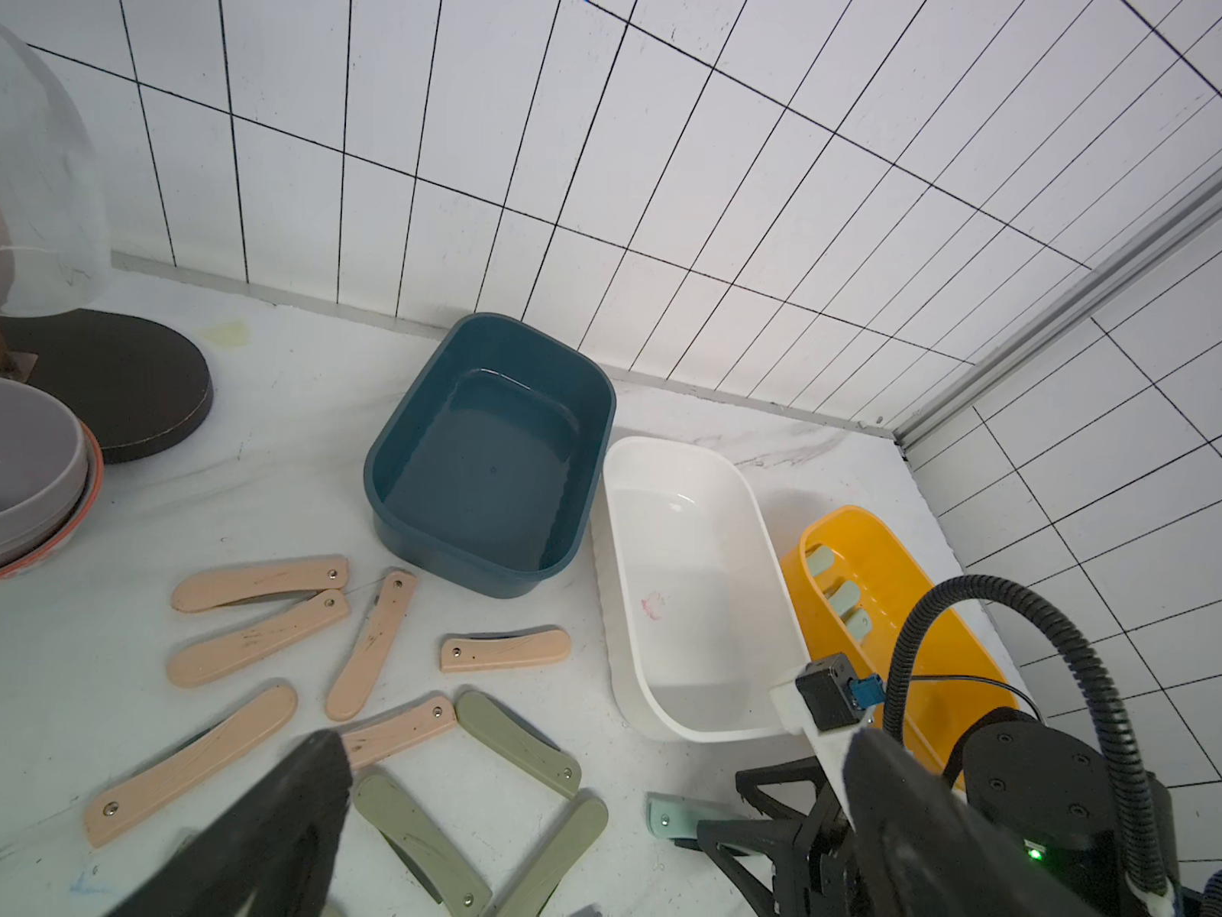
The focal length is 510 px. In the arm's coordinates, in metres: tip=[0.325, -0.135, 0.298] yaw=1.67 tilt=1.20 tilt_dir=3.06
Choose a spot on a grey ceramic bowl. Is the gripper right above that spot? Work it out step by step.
Grey ceramic bowl: at (1, 491)
Spot straight below the gripper: (379, 864)
Offset right in the picture ≈ -0.244 m
Offset up in the picture ≈ 0.150 m
Picture right, in the arm's axes = (cos(yaw), sin(yaw)) = (cos(1.67), sin(1.67)) = (-0.099, 0.995)
Picture up, in the arm's axes = (-sin(yaw), cos(yaw)) = (-0.995, -0.099)
Move = offset right * picture right + offset up * picture up = -0.244 * (-0.099, 0.995) + 0.150 * (-0.995, -0.099) = (-0.125, -0.258) m
Target = tip + move = (0.325, -0.135) + (-0.125, -0.258) = (0.200, -0.393) m
Distance to move = sqrt((-0.125)^2 + (-0.258)^2) = 0.287 m
Lined up (within 0.02 m)? 0.287 >= 0.02, so no
